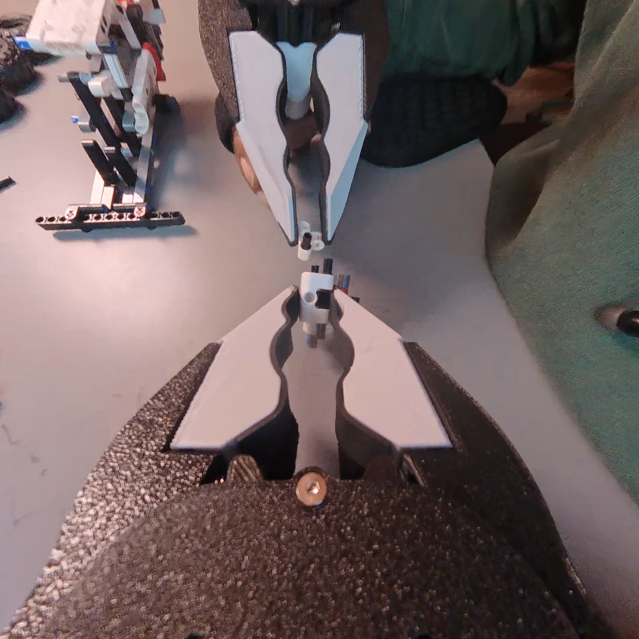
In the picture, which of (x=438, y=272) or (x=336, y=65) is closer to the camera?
(x=336, y=65)

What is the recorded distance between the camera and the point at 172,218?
0.658 ft

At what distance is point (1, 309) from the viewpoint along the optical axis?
17.8 centimetres

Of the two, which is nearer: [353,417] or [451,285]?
[353,417]

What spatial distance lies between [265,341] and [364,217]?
166 millimetres

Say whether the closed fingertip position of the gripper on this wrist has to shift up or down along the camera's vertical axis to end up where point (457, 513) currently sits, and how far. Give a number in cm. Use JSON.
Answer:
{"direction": "down", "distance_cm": 5.0}

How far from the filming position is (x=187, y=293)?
0.617 ft

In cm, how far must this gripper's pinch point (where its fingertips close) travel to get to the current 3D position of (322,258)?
6.1

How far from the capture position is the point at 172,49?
323 millimetres

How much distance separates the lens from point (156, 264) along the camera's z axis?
0.197m

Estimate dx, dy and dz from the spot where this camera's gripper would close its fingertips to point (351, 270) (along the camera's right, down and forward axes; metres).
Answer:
(0.024, -0.023, 0.048)

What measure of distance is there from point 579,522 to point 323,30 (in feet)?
0.942

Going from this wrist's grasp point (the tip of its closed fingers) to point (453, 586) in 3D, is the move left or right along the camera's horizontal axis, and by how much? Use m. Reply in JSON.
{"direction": "right", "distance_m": 0.020}

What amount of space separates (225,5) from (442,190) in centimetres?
19.2

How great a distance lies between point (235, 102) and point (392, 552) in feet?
0.590

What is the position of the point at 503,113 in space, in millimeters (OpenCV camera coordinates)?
(183, -206, 268)

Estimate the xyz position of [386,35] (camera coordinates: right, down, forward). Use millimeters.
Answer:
(35, -146, 138)

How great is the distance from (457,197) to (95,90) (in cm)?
27.5

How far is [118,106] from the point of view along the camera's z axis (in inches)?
7.84

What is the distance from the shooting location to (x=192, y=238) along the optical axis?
208mm

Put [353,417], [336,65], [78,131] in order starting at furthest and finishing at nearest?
[78,131]
[336,65]
[353,417]

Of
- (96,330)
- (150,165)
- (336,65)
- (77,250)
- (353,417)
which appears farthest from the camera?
(150,165)

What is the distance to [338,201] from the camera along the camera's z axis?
14.6 cm

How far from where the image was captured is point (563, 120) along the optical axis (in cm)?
23.4

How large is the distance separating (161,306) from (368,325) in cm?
15.0

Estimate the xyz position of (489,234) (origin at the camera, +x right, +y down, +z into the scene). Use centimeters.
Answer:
(13.6, -6.8, 21.4)

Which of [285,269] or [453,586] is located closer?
[453,586]
